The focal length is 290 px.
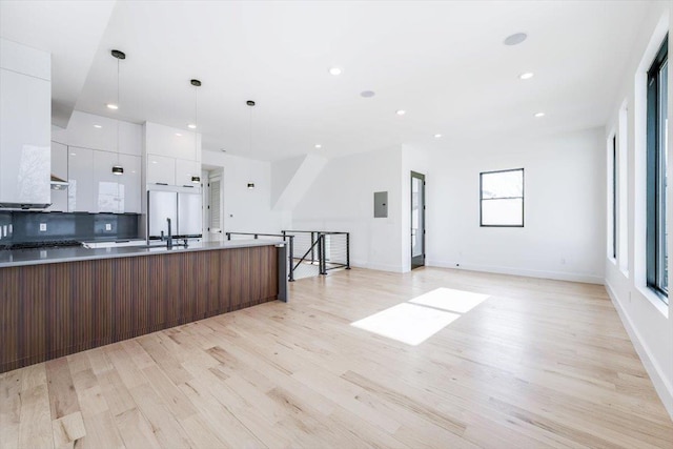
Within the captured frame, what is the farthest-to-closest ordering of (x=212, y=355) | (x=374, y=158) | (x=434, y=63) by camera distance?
1. (x=374, y=158)
2. (x=434, y=63)
3. (x=212, y=355)

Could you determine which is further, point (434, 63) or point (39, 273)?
point (434, 63)

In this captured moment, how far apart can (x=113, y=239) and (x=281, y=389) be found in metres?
4.34

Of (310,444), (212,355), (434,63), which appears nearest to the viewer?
(310,444)

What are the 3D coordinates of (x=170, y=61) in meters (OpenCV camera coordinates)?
(-1.76, -1.74, 3.09)

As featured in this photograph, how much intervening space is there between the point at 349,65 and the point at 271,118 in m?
2.10

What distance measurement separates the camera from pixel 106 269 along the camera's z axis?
9.01 ft

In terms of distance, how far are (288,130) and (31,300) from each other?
4324mm

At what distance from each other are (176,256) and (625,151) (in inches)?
209

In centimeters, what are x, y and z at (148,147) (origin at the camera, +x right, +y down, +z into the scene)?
(-325, -133, 502)

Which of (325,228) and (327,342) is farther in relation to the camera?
(325,228)

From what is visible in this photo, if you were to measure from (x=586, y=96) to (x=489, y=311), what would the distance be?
324 centimetres

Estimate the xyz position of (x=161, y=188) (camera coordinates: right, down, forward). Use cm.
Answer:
(-312, -64, 517)

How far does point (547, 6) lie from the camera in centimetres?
232

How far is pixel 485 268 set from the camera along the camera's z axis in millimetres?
6543

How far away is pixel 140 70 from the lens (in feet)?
10.8

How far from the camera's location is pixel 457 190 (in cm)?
692

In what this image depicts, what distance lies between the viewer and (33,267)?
237cm

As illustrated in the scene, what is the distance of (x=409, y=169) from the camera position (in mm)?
6734

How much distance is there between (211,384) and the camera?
2.10m

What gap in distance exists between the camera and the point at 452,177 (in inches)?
275

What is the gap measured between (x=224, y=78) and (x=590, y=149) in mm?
6277

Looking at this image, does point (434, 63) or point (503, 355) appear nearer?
point (503, 355)
